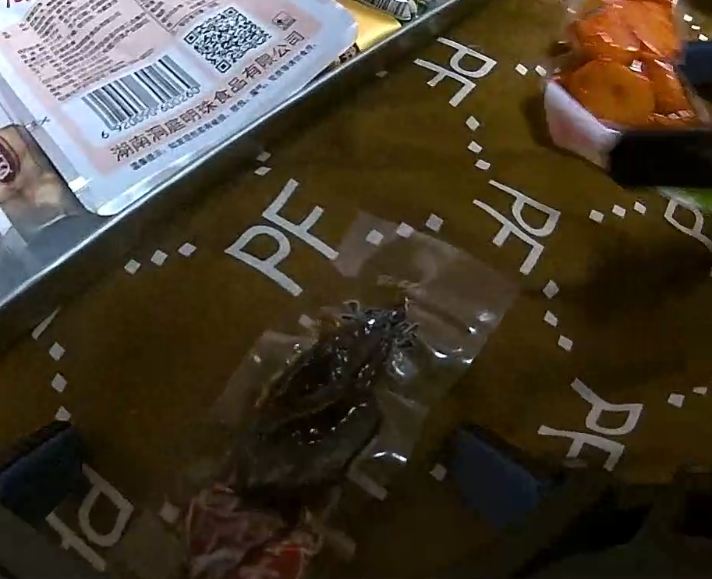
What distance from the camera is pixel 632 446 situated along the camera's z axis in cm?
14.2

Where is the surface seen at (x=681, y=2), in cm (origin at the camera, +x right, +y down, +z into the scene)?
(17.2, -14.2, 23.4)

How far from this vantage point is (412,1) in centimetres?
19.5

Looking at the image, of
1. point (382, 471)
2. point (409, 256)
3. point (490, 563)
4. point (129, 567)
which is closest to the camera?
point (490, 563)

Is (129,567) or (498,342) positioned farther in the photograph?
(498,342)

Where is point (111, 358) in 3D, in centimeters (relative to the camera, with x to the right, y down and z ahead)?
(-6.7, 1.9, 14.8)

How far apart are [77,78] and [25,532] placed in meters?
0.137

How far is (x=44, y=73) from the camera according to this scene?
151 millimetres

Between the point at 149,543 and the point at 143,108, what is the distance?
0.117m

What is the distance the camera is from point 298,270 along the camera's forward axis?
0.162 meters

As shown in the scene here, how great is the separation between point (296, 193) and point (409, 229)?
36 millimetres

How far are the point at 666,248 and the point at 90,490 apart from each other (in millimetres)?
186

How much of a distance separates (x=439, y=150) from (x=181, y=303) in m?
0.095

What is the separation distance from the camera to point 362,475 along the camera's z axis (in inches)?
5.61

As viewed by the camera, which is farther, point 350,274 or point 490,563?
point 350,274

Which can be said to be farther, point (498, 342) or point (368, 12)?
point (368, 12)

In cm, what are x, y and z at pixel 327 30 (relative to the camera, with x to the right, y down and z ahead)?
(-0.7, -7.8, 16.2)

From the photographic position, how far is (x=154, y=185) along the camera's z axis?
0.462 feet

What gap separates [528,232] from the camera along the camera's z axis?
0.171 meters

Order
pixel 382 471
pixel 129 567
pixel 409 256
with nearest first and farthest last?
1. pixel 129 567
2. pixel 382 471
3. pixel 409 256

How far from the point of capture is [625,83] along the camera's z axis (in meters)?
0.180

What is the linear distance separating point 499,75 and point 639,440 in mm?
137

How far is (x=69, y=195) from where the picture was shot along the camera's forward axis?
0.136m
